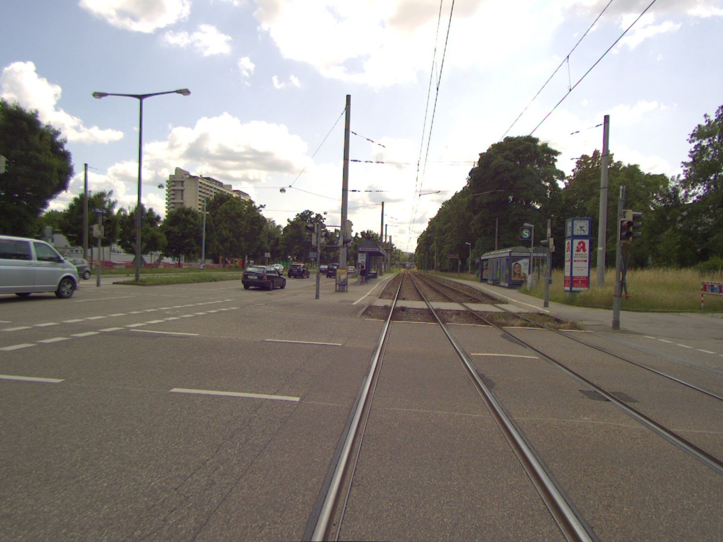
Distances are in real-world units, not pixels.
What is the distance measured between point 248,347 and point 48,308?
723 cm

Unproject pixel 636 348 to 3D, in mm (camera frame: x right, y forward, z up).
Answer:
(5458, 9022, -1484)

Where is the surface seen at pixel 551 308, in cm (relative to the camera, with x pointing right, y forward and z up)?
(707, 1690, -135)

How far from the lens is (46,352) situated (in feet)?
20.5

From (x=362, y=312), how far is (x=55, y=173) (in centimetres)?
3115

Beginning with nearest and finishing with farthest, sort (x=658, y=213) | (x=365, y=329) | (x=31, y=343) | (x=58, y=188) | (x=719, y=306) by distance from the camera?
(x=31, y=343) → (x=365, y=329) → (x=719, y=306) → (x=58, y=188) → (x=658, y=213)

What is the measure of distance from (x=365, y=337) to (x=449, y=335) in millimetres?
1998

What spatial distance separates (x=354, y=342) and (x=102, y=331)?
15.5 feet

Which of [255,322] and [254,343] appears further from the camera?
[255,322]

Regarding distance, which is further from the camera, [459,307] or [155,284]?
[155,284]

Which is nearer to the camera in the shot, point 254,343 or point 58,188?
point 254,343

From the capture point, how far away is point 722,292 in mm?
16989

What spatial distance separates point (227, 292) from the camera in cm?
2000

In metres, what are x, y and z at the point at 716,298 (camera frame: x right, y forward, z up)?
(11.60, 14.99, -0.88)

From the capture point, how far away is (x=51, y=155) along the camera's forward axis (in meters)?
33.4

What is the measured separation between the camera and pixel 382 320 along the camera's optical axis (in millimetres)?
12119

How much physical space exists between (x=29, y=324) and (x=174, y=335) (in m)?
3.26

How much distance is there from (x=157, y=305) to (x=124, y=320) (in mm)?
3323

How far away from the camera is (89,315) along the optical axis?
1027 cm

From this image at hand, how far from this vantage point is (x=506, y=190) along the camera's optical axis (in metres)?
60.1

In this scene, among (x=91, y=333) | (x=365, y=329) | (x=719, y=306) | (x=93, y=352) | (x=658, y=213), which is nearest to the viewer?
(x=93, y=352)

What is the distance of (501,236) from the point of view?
61.2m

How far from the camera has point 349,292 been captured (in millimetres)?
21717
